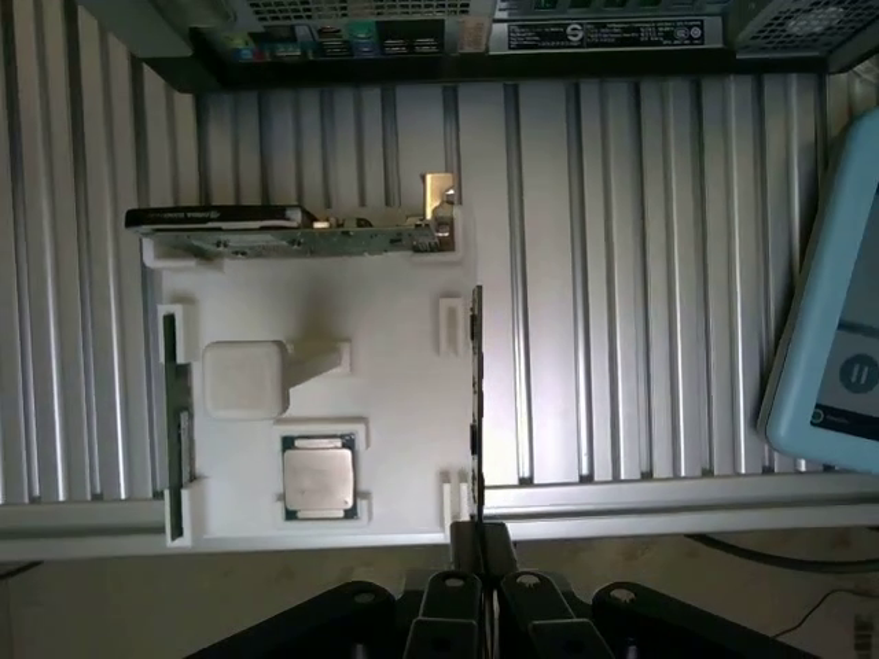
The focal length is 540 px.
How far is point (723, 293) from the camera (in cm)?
34.4
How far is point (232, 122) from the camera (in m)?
0.34
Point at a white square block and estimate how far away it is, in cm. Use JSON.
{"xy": [245, 387], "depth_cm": 19.5}
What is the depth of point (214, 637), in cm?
116.4
